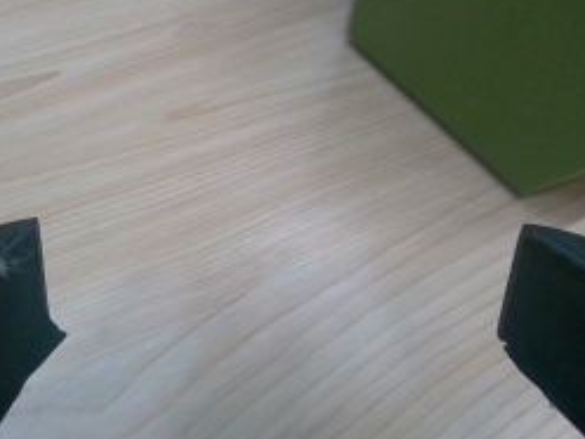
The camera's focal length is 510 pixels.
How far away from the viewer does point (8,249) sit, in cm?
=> about 7.5 centimeters
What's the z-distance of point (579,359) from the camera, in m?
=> about 0.076 meters
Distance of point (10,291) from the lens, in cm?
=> about 7.4 centimeters
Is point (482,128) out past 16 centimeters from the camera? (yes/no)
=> yes
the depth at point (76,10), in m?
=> about 0.265 meters
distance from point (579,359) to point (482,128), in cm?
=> about 15.6 centimeters
